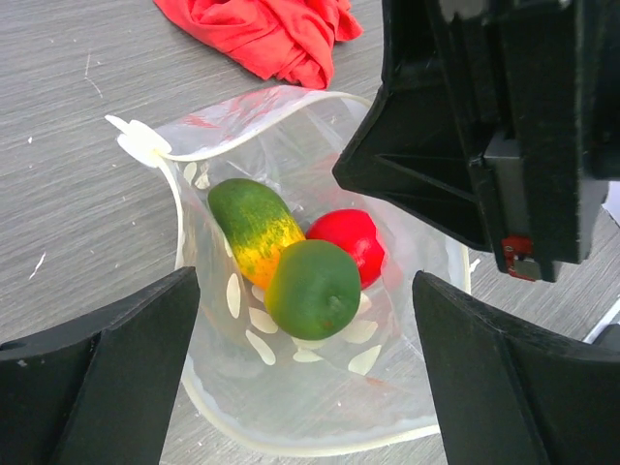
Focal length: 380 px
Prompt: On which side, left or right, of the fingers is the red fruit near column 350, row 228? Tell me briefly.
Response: The answer is right.

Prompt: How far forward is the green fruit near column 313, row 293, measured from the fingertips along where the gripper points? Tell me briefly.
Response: I'd say 0.057 m.

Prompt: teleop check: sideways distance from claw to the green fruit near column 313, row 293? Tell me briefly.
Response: 0.004 m to the right, more or less.

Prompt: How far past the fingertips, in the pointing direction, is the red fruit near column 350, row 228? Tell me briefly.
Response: Still 0.127 m.

